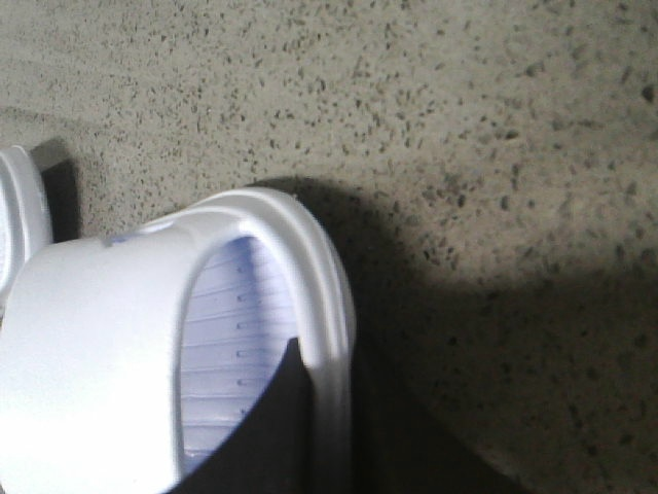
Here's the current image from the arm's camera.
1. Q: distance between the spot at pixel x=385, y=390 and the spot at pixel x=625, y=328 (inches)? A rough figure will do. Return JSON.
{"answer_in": 2}
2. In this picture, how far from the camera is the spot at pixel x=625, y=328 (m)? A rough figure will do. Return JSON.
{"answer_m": 0.10}
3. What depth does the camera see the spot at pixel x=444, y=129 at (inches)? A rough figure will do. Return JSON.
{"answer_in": 5}
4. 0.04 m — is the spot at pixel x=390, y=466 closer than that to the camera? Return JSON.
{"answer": false}
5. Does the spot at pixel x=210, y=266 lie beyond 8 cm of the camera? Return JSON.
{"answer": true}
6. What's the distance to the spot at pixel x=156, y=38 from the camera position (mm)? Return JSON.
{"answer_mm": 215}
